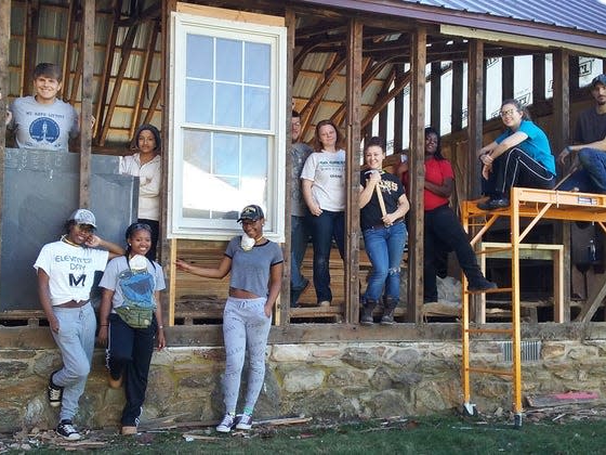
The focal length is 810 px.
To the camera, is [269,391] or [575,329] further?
[575,329]

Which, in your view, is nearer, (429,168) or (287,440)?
(287,440)

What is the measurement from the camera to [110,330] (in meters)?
6.15

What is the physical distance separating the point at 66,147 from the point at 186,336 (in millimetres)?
1856

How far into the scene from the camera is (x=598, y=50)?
8395 mm

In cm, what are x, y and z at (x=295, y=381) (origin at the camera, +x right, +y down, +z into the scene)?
(-6, 136, 710)

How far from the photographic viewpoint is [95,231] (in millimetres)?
6540

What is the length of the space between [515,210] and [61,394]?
403 centimetres

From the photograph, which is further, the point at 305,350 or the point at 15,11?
the point at 15,11

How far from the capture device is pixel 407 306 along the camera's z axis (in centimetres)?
779

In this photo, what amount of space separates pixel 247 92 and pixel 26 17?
13.3ft

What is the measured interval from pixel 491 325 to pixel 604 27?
3.32 meters

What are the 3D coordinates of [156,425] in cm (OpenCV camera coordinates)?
(-119, 160, 651)

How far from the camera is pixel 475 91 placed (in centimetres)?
808

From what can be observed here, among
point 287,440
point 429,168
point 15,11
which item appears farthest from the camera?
point 15,11

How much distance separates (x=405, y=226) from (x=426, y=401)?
1644 mm

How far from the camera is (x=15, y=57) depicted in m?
10.7

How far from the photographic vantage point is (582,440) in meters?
6.57

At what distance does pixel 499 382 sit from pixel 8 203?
486cm

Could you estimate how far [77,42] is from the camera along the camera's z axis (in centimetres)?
1061

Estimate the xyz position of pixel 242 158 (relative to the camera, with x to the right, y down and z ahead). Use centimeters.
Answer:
(-53, -60, 707)

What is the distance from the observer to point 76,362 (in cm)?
595

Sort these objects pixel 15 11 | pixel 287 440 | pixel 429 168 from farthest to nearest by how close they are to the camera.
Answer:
pixel 15 11, pixel 429 168, pixel 287 440
